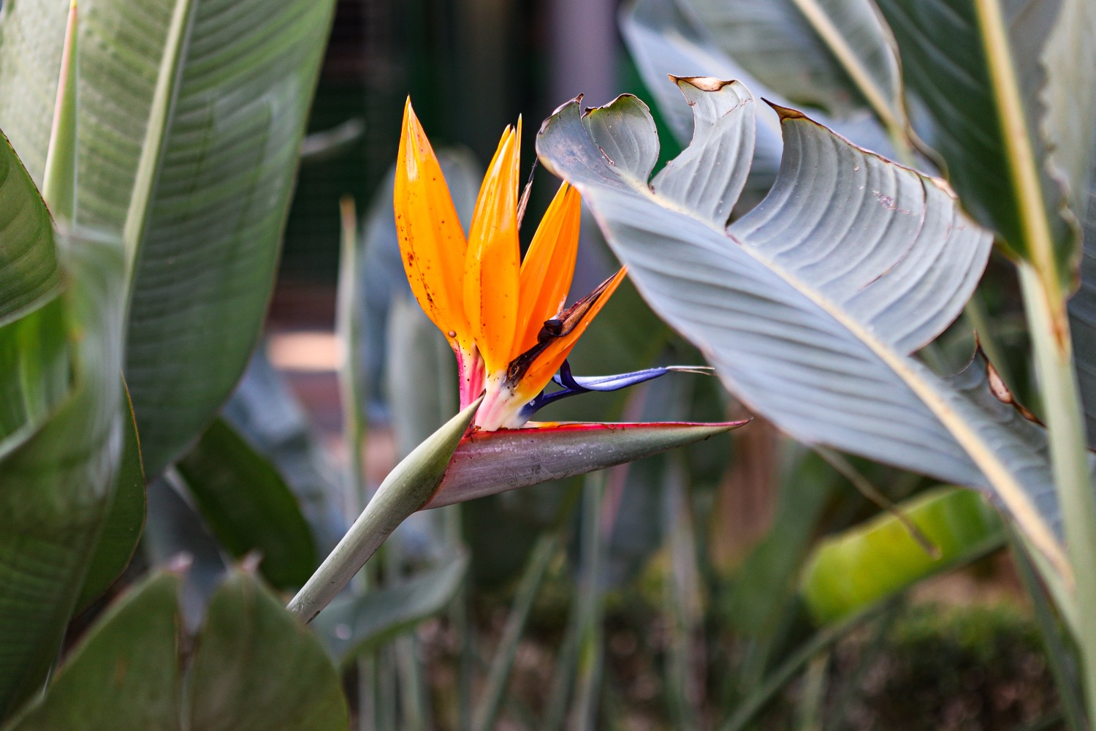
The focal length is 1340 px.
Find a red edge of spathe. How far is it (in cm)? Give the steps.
Location: (598, 428)
Opposite edges: (460, 441), (750, 421)
Span in the image = √((750 − 460)² + (441 − 421)²) = 291 px
Actual span ≈ 12.9 cm
Distance from the camera = focal length × actual span ÷ span in the image = 1340 × 12.9 ÷ 291 = 59.4 cm
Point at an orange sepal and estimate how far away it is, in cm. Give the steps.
Location: (429, 234)
Opposite edges: (408, 98), (451, 343)
Span in the image = √((451 − 408)² + (343 − 98)²) = 249 px
Actual span ≈ 11.6 cm
Distance from the camera = focal length × actual span ÷ span in the image = 1340 × 11.6 ÷ 249 = 62.4 cm
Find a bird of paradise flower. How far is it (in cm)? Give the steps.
Location: (499, 283)
Opposite edges: (407, 102), (558, 398)
Span in the image = √((558 − 407)² + (398 − 102)²) = 332 px
Actual span ≈ 15.6 cm
Distance from the camera = focal length × actual span ÷ span in the image = 1340 × 15.6 ÷ 332 = 63.0 cm
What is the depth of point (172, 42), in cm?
88.3
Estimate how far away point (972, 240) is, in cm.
75.2
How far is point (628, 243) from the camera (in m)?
0.68
